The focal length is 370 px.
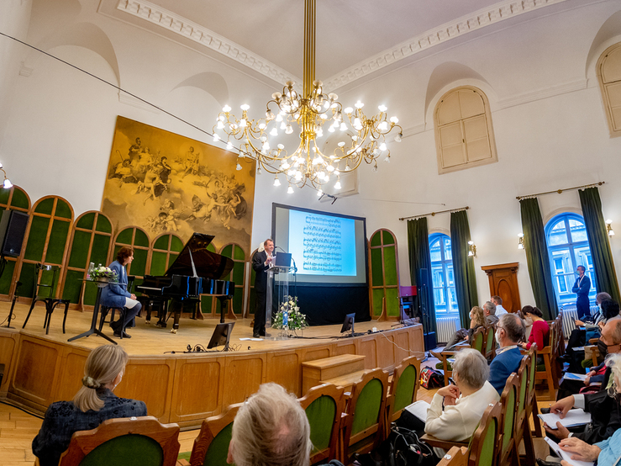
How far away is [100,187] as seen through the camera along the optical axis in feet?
26.4

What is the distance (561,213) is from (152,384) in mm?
9055

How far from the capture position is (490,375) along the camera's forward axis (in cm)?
275

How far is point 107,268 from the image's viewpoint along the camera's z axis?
4693 millimetres

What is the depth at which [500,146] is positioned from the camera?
937 centimetres

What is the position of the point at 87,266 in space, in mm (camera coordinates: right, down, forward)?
(-4313, 651, 7592)

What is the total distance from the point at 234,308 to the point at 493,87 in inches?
342

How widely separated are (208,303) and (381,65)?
7.68m

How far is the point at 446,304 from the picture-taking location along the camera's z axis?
9.85 m

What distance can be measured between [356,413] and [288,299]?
3714 millimetres

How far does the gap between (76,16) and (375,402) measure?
895 cm

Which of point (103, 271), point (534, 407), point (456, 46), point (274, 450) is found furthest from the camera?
point (456, 46)

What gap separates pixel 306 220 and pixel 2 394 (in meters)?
7.05

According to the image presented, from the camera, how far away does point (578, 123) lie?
8.49 meters

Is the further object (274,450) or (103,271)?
(103,271)

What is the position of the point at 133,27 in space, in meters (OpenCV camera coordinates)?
(-3.81, -4.45, 8.41)

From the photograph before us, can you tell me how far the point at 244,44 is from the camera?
962 centimetres

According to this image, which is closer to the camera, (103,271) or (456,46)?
(103,271)

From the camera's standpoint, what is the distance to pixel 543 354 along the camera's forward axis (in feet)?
15.0

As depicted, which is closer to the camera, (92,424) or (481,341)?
(92,424)

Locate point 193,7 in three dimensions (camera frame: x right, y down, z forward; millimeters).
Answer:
(-2526, -4911, 8401)

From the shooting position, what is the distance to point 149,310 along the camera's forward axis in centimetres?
639

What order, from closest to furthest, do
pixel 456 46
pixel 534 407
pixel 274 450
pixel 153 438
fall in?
1. pixel 274 450
2. pixel 153 438
3. pixel 534 407
4. pixel 456 46
